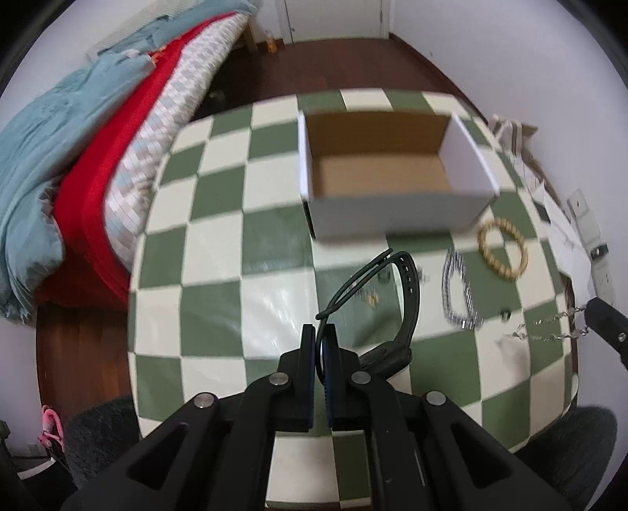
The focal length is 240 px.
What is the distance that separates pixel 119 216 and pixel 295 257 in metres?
0.309

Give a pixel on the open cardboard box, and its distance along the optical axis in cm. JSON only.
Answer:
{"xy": [392, 219], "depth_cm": 21.3}

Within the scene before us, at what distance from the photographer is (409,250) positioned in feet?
0.766

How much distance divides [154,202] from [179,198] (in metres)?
0.050

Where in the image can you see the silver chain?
(550, 328)

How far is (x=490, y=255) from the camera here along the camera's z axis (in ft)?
0.706

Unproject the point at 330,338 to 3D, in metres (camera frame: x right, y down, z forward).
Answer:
(0.006, 0.032, 0.107)

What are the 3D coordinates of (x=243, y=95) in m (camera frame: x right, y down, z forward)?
(-0.430, -1.009, 1.104)

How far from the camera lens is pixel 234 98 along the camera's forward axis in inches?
43.52

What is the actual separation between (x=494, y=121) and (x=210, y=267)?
2.767 ft

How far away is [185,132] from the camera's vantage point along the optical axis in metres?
0.346

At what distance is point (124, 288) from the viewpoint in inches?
14.57

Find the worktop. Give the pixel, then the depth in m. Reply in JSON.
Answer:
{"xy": [235, 251], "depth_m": 0.251}

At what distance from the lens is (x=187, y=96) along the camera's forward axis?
436 millimetres

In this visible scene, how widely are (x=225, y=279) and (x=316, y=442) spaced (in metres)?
0.187

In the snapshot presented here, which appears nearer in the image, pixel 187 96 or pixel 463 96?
pixel 187 96

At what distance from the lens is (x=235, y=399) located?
69 mm

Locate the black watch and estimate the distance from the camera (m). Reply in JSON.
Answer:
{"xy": [397, 314], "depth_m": 0.214}

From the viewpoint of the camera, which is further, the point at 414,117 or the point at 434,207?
the point at 414,117

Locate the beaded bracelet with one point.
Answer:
[504,249]

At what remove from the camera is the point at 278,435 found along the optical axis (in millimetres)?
184
